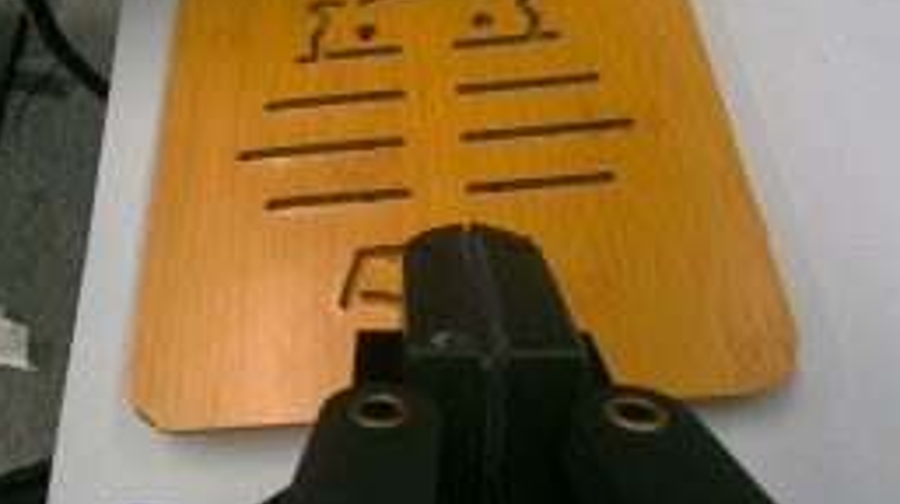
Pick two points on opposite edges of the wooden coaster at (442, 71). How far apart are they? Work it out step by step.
Actual size: about 14.0 cm
Edge pixels: (154, 170), (727, 132)
Apparent size = sqrt((727 - 154)^2 + (170 - 132)^2) = 574 px
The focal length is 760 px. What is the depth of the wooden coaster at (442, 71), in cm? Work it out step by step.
Distance from the camera = focal length * actual size / apparent size = 760 * 14.0 / 574 = 18.5 cm
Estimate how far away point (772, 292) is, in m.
0.160
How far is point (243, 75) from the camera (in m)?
0.205
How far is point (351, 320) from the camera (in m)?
0.168
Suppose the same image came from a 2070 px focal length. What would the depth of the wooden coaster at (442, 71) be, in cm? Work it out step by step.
Distance from the camera = focal length * actual size / apparent size = 2070 * 14.0 / 574 = 50.5 cm
